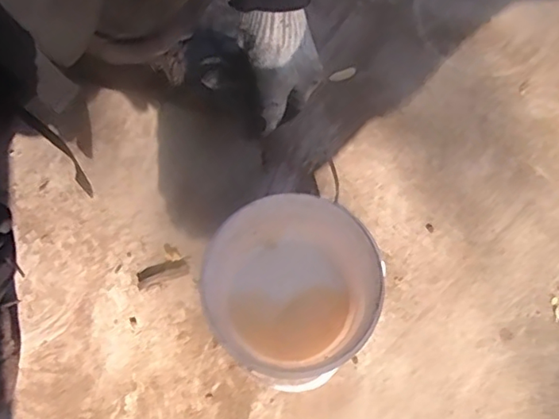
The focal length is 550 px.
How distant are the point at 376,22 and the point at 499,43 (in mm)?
157

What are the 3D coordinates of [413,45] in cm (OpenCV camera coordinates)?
(17.1, -20.9, 70.7)

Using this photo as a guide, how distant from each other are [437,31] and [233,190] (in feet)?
1.106

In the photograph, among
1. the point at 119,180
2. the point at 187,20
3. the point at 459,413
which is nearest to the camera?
the point at 187,20

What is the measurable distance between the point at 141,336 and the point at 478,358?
0.367 metres

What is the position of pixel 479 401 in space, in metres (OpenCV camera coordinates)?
(0.214, 0.205, 0.592)

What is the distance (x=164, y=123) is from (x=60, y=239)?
0.596 ft

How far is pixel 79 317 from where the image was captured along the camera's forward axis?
60.9cm

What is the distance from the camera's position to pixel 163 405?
58.5cm

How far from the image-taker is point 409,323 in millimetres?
616

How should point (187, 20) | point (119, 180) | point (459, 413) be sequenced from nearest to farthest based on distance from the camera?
point (187, 20) → point (459, 413) → point (119, 180)

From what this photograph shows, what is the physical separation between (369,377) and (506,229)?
0.763 feet

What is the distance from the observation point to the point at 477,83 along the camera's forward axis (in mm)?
689

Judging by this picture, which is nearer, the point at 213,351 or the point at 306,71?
the point at 306,71

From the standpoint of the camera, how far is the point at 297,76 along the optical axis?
52.4 centimetres

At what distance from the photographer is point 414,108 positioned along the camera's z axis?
68.3cm

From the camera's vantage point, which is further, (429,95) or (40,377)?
(429,95)

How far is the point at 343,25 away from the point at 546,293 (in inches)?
15.97

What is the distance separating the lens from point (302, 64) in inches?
20.73

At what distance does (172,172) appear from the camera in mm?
661

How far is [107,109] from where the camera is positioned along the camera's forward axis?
2.214ft

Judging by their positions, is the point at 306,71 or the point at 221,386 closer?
the point at 306,71

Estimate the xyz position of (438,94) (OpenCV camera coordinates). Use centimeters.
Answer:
(19.8, -14.3, 68.8)
